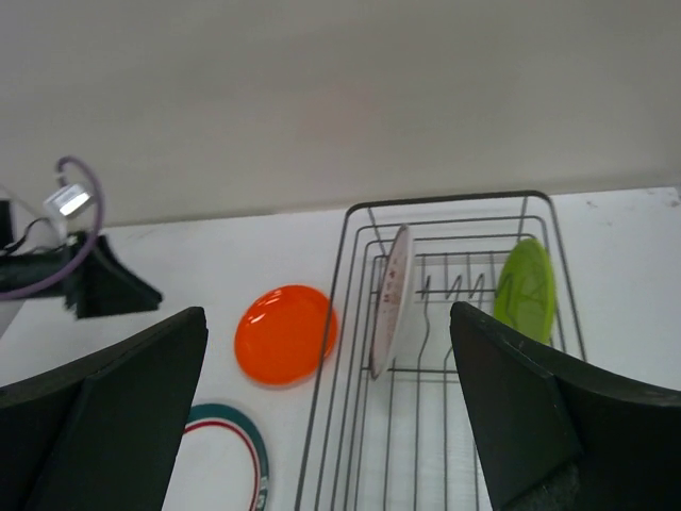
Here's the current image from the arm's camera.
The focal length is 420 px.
Q1. What distance separates the surface at <344, 212> from the camera?
A: 58 inches B: 28 inches
A1. B

Q2. What's the depth of the surface at <354, 482> in this frame?
A: 18 inches B: 3 inches C: 10 inches D: 5 inches
A2. A

Q3. depth of the surface at <574, 414>
A: 3 inches B: 1 inch
A3. A

Q4. Report the depth value at the surface at <268, 197>.
A: 14 inches B: 29 inches C: 7 inches D: 58 inches
A4. B

